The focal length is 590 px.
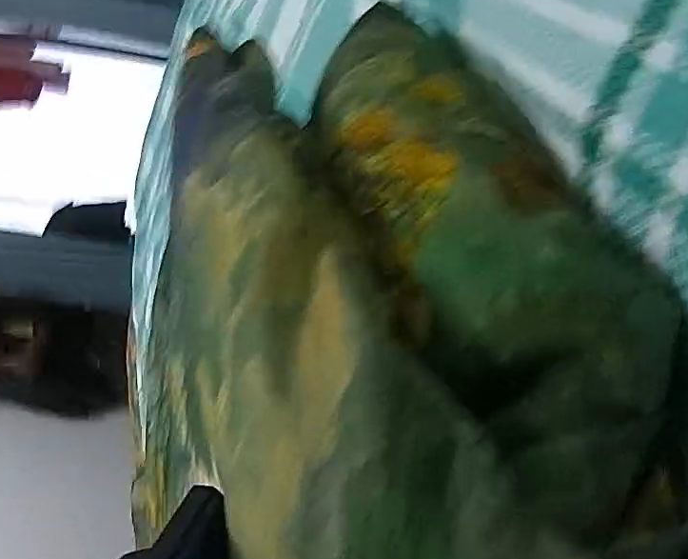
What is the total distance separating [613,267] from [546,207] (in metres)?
0.017

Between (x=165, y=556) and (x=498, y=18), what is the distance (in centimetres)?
14.5

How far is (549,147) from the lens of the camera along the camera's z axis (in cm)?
11.7

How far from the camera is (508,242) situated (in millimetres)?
95

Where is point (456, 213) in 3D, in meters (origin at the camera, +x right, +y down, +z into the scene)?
(0.020, -0.012, 0.105)

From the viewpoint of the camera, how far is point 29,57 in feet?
9.547

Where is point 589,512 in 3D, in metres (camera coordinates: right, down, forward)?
(0.034, 0.032, 0.072)

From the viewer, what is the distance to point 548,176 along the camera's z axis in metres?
0.109

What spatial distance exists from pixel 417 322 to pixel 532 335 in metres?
0.020

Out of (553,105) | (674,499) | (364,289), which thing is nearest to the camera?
(674,499)

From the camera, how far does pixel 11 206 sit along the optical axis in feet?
10.957

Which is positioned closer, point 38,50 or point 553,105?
point 553,105

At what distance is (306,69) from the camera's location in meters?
0.338

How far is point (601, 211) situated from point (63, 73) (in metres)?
3.643

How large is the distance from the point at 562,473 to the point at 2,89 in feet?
12.285

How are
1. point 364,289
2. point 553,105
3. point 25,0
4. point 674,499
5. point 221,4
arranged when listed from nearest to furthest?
point 674,499 → point 364,289 → point 553,105 → point 221,4 → point 25,0

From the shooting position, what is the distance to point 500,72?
0.138 metres

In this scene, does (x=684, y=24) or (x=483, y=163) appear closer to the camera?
(x=684, y=24)

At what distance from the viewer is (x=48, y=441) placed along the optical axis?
2278mm

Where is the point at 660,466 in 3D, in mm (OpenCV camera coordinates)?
(49, 29, 79)

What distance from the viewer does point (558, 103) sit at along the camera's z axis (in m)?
0.116

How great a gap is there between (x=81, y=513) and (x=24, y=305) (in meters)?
0.927

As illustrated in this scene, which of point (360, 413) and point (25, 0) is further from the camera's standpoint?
point (25, 0)
